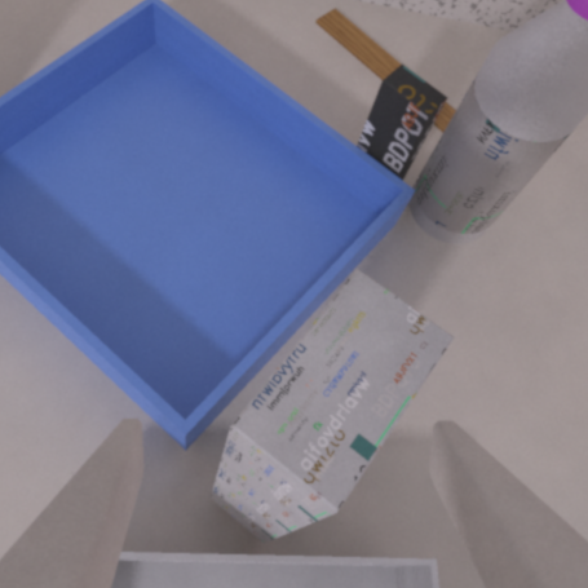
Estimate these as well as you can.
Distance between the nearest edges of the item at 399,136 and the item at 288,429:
16.7 centimetres
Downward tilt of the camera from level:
65 deg
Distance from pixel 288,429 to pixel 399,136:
26.1 centimetres
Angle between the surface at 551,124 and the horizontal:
90 deg
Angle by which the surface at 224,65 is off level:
89 deg
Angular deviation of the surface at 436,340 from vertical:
90 deg
